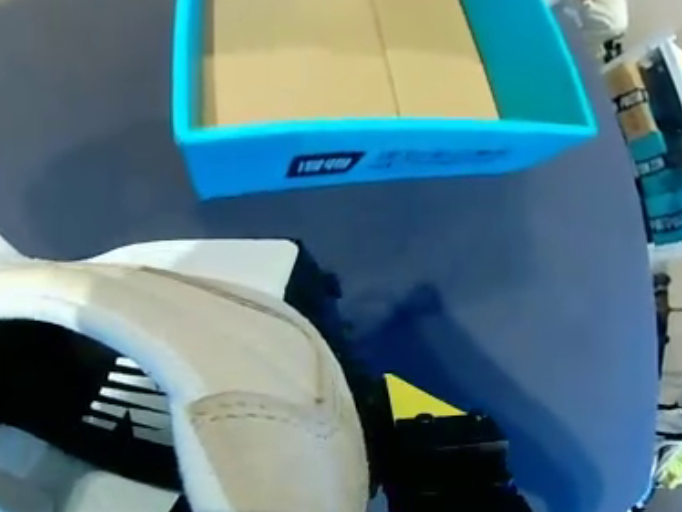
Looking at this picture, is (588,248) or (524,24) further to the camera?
(588,248)

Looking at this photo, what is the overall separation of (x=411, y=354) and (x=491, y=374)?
0.108 metres

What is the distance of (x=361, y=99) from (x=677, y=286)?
207.4 cm

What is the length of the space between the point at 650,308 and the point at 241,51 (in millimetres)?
731

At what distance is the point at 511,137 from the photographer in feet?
0.949

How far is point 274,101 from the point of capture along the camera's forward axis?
36.4cm

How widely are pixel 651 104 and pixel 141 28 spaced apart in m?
1.583

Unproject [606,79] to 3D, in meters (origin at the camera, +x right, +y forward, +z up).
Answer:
(1.037, 1.119, 0.681)

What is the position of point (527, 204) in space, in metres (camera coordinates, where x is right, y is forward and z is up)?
(0.235, 0.440, 0.062)

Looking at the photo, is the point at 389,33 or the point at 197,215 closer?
the point at 197,215

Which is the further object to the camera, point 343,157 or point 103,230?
point 103,230

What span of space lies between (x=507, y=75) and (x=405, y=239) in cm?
25.0

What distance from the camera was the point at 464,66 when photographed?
43.3cm

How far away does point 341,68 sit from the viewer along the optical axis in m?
0.387

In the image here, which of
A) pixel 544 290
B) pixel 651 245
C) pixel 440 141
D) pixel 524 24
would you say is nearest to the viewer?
pixel 440 141

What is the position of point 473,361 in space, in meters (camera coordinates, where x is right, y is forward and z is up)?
(0.145, 0.397, -0.118)

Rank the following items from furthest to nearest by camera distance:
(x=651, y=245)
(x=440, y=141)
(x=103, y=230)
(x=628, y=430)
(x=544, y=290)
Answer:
1. (x=651, y=245)
2. (x=628, y=430)
3. (x=544, y=290)
4. (x=103, y=230)
5. (x=440, y=141)

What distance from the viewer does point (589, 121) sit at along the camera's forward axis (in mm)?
307

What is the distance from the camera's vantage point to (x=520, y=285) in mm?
423

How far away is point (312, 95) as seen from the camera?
1.231ft

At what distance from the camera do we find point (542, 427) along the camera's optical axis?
0.417m

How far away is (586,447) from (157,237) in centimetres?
62.6

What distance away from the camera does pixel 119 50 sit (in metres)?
0.329
